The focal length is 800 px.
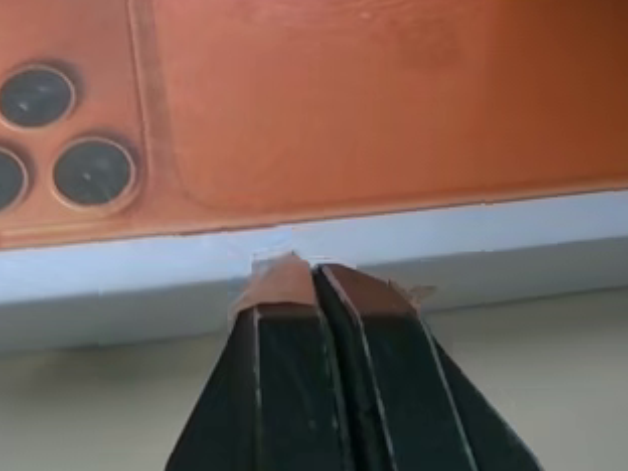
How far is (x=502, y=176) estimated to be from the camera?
147 mm

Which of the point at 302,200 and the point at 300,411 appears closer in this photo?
the point at 300,411

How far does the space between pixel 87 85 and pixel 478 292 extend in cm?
8.2

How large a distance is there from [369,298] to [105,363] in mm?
77

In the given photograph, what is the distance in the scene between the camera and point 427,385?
70mm

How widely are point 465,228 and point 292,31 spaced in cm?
5.0

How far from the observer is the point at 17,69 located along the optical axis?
141 millimetres

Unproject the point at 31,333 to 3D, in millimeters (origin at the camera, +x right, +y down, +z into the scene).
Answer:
(-49, 17, 134)

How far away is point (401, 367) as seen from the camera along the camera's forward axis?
0.234ft

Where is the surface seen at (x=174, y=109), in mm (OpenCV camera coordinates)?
(-25, -23, 142)

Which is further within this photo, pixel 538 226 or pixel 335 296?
pixel 538 226

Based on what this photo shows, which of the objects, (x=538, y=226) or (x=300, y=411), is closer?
(x=300, y=411)

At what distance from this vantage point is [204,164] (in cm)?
13.8

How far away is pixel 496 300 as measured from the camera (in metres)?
0.159

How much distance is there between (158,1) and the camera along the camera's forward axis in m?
0.152

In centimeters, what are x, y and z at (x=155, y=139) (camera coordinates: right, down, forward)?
(-2.8, -1.7, 13.9)

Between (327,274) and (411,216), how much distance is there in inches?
2.10

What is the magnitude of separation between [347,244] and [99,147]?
0.046 metres

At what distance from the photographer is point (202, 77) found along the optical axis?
14.6 centimetres

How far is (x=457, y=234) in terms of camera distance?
13.9 centimetres
